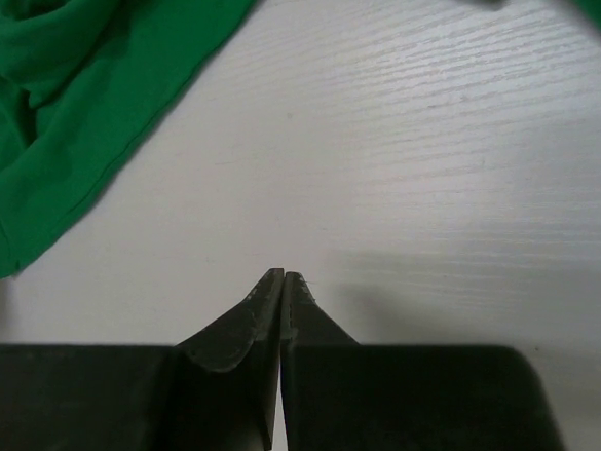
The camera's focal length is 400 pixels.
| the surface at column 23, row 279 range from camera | 34.2 cm |
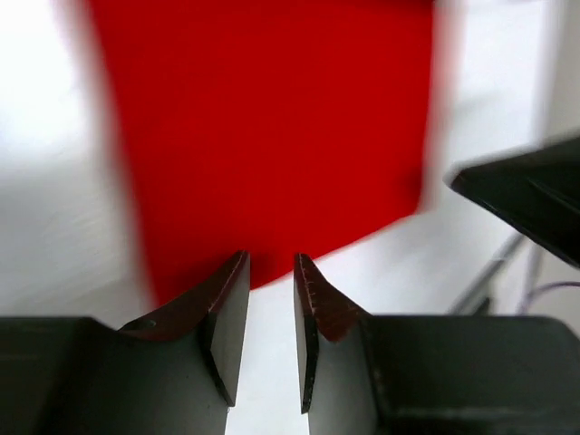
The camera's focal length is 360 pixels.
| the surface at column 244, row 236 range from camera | 17.1 cm |
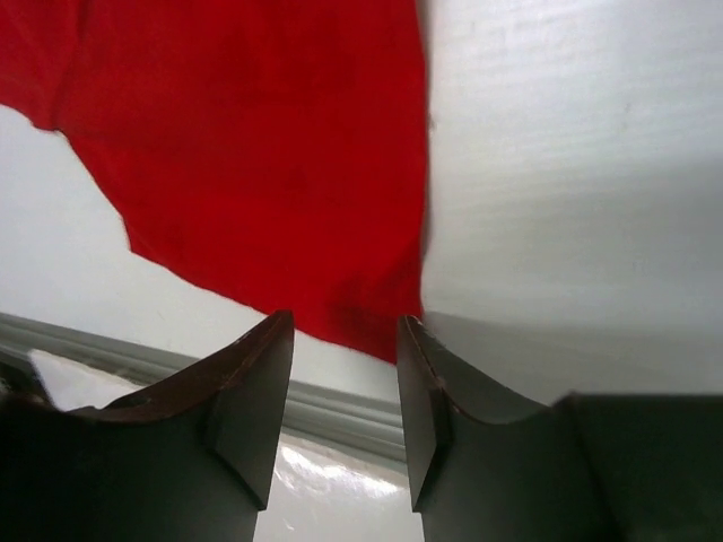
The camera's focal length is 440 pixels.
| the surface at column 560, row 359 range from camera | 13.3 cm |
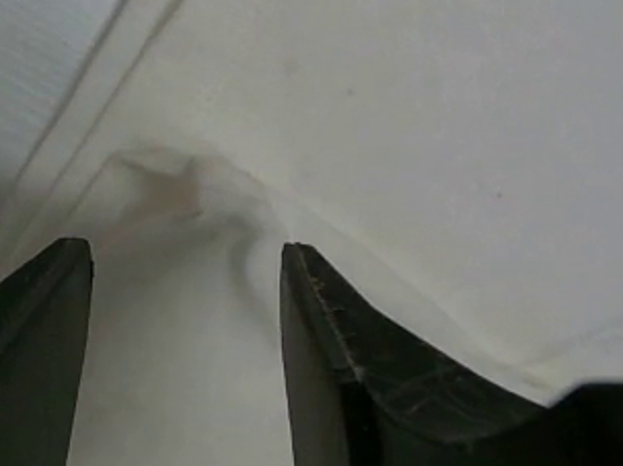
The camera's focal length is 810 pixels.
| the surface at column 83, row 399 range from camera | 18.7 cm |
